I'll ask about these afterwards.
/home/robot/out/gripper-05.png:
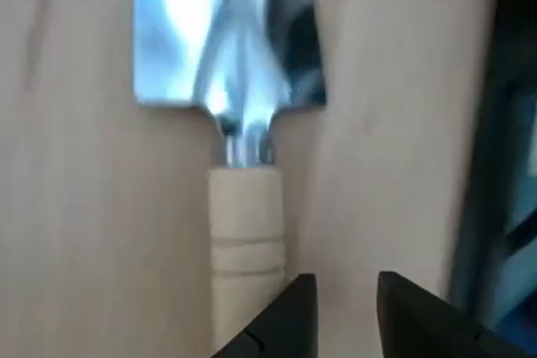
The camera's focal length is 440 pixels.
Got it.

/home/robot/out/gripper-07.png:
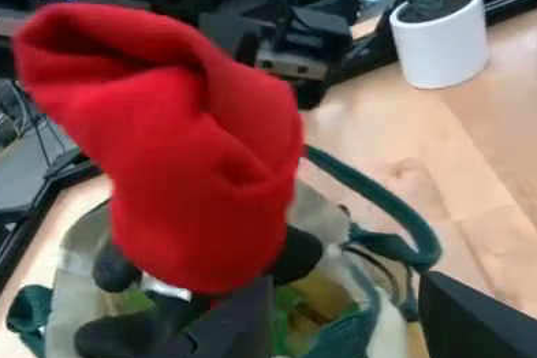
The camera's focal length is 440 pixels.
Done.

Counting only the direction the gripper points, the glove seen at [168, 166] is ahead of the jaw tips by 18mm.
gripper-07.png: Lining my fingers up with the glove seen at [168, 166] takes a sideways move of 45mm left.
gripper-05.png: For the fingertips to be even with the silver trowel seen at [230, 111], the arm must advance 11mm.
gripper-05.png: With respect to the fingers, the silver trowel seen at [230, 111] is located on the left.
